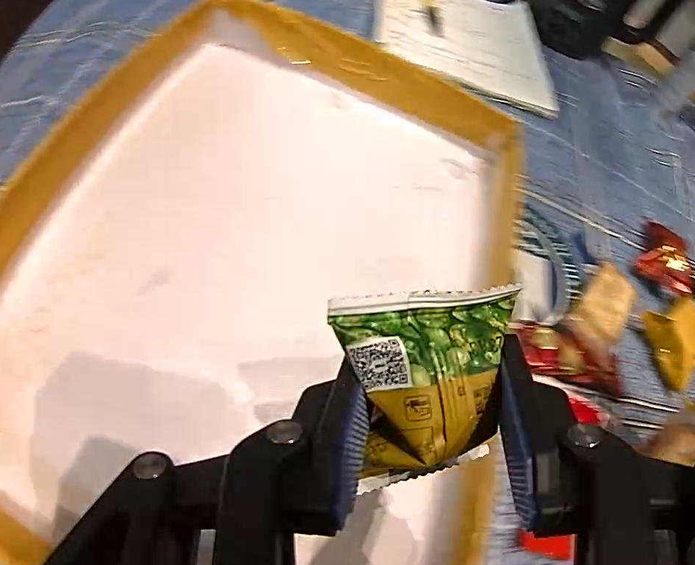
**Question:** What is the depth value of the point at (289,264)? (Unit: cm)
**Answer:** Roughly 22.5 centimeters.

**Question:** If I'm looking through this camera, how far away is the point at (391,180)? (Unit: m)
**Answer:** It's about 0.269 meters away.

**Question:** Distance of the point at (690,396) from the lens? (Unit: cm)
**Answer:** Roughly 26.3 centimeters.

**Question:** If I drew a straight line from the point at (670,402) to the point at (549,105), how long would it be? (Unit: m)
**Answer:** About 0.271 meters.

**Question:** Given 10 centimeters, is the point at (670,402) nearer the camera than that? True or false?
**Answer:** false

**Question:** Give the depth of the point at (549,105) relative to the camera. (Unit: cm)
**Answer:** Close to 35.2 centimeters.

